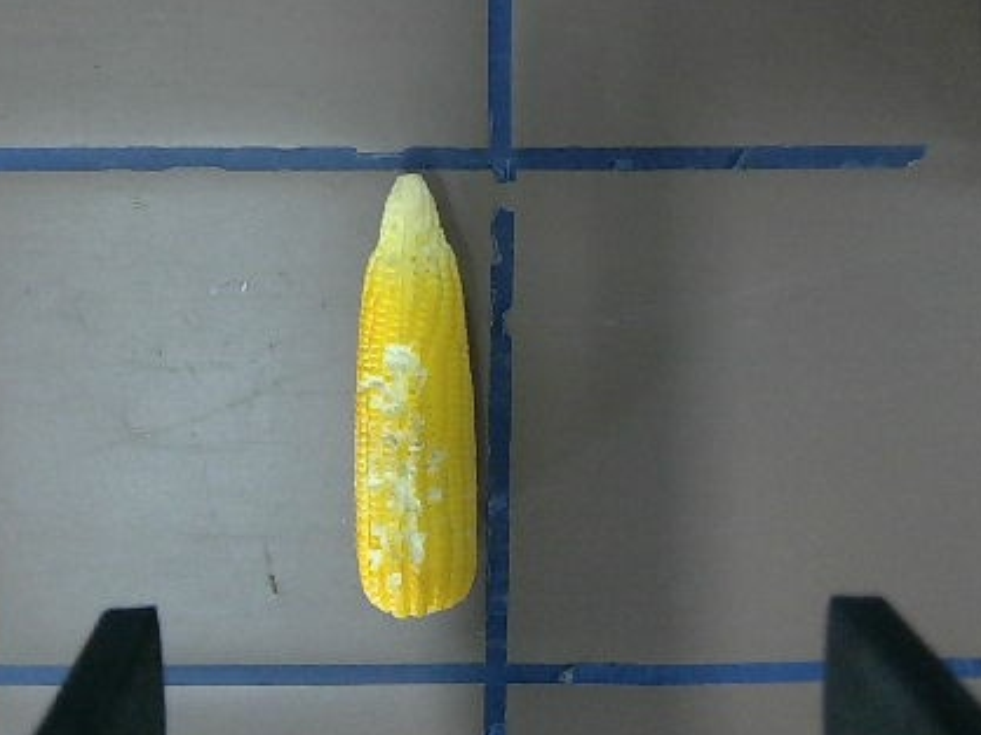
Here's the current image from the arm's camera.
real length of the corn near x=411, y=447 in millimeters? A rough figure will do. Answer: Around 184 millimeters long.
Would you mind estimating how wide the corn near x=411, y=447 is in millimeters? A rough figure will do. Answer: Around 49 millimeters, I'd say.
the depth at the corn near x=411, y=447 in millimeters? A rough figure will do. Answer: It's roughly 443 millimeters from the lens.
